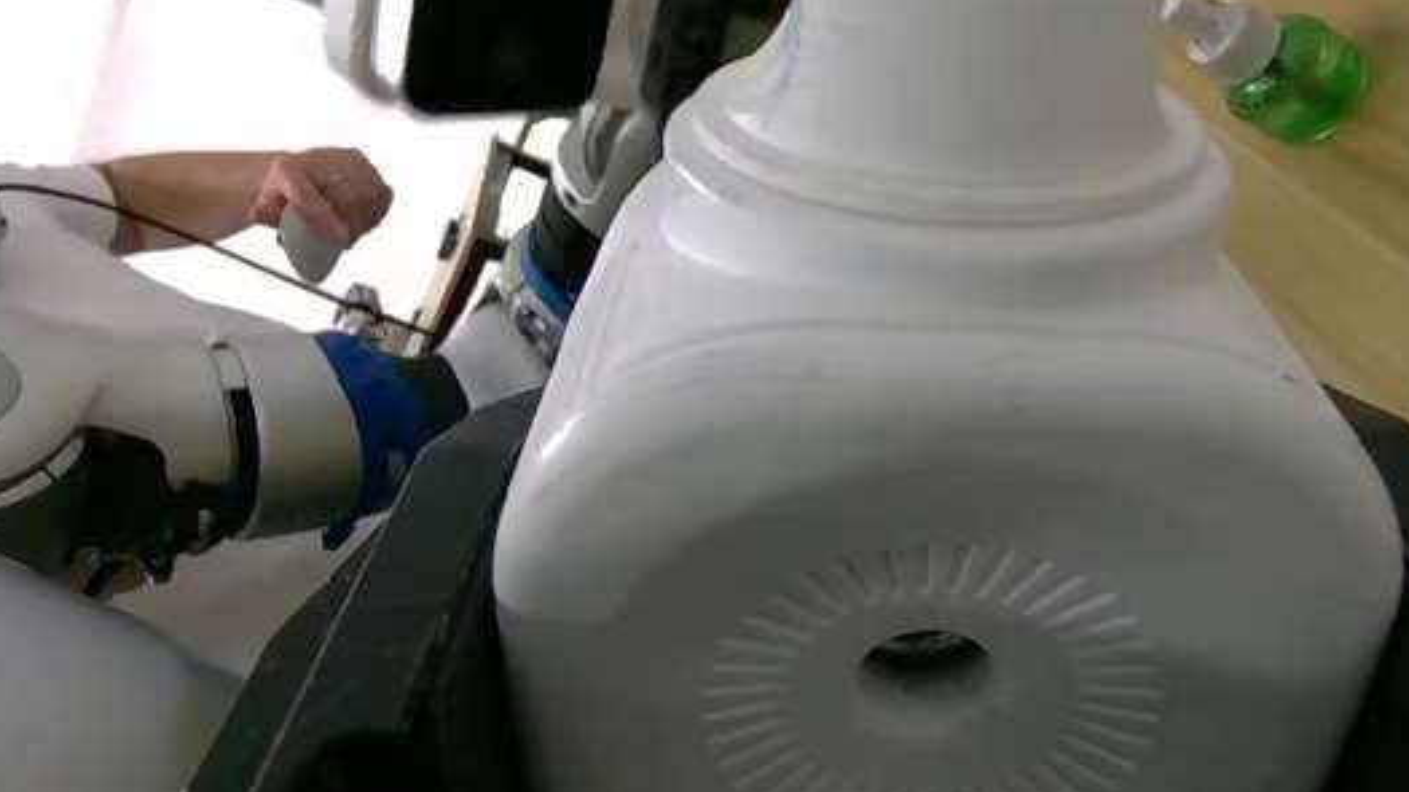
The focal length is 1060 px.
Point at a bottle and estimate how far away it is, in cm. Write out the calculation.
Location: (1292, 76)
Endpoints: (1248, 120), (1271, 15)
Size in the image = √((1271 − 1248)² + (120 − 15)²) = 107 px
Physical size ≈ 4.0 cm
Distance from the camera = focal length × physical size / size in the image = 1060 × 4.0 / 107 = 39.6 cm
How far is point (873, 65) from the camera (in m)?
0.061
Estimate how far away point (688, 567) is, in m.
0.061
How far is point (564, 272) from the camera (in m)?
0.313
